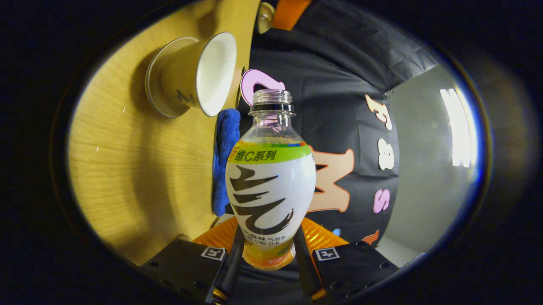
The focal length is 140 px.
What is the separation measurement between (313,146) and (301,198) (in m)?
0.60

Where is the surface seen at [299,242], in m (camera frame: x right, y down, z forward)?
(0.021, 0.075, 0.082)

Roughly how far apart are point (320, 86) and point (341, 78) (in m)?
0.26

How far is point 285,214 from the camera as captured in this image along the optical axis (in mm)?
74

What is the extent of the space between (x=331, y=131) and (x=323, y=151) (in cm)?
13.6

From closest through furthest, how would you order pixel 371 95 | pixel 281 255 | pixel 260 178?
1. pixel 260 178
2. pixel 281 255
3. pixel 371 95

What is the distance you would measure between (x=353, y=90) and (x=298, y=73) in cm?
43.8

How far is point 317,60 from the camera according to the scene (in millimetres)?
687

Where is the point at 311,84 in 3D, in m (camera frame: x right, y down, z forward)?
(0.240, -0.498, 0.698)

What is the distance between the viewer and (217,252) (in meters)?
0.06

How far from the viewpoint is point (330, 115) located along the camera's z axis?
0.68 metres

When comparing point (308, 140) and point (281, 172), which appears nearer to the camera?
point (281, 172)

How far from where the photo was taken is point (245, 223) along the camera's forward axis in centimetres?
8.1

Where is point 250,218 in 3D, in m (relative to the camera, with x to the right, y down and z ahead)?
(-0.013, 0.045, 0.076)

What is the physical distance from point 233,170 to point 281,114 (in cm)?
4.8

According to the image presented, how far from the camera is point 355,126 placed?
69.5cm

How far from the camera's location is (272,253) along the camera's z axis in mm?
88

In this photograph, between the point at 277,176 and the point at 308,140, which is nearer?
the point at 277,176

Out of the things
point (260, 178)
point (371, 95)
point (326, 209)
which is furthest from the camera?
point (371, 95)

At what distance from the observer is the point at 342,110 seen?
2.295 feet

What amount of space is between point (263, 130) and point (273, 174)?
0.105 feet

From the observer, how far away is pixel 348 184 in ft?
2.12

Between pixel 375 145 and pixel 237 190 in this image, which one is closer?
pixel 237 190
